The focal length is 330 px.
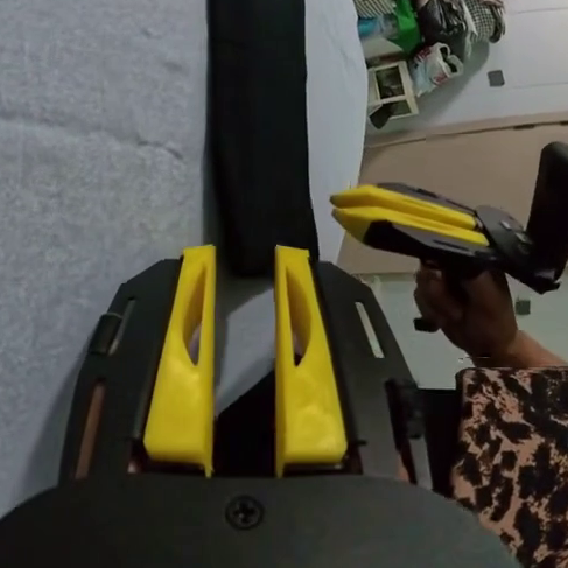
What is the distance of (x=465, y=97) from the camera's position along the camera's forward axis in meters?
2.484

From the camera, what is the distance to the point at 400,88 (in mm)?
2350

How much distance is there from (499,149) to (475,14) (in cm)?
118.3

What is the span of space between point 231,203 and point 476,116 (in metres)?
3.190

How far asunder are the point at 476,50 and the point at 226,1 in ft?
10.756

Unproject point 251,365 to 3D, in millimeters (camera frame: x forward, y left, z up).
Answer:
(361, 35, -91)

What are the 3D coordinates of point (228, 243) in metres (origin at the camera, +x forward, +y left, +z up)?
(0.309, 0.053, 0.039)

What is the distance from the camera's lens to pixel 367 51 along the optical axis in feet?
7.213

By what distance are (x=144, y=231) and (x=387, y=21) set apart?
2682 millimetres

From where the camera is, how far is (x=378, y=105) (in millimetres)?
2492

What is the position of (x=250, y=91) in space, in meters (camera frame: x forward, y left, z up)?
(0.320, 0.033, 0.209)

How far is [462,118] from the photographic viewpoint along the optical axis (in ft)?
8.400

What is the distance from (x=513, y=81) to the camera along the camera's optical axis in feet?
7.300

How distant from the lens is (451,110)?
2.578 meters

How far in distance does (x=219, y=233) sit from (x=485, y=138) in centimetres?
315.5

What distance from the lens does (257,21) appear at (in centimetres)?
32.1

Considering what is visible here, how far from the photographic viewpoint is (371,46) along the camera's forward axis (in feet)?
6.959
